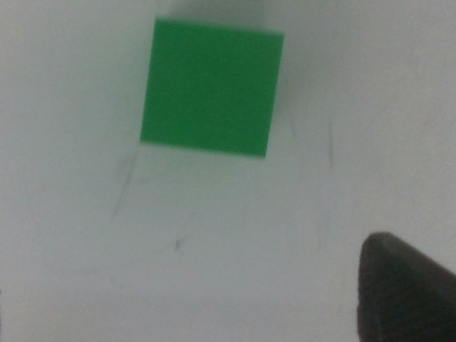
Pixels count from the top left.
**What's the left-right separation from the fingertips to the green cube?**
right by 1.6 centimeters

**What is the projected distance from the fingertips to the green cube along the approach direction?**
~12.4 centimeters

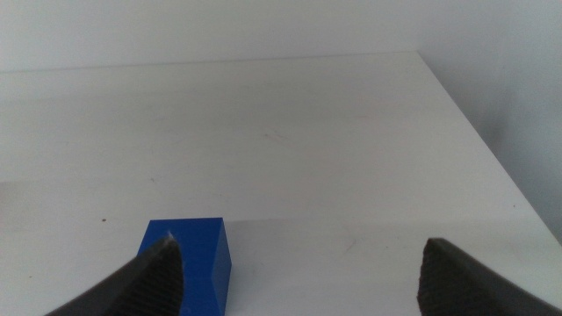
**What's the left-right separation from the fingertips to the blue cube?**
left by 6.4 centimeters

**What is the projected distance from the fingertips to the blue cube along the approach direction?**
~13.5 centimeters

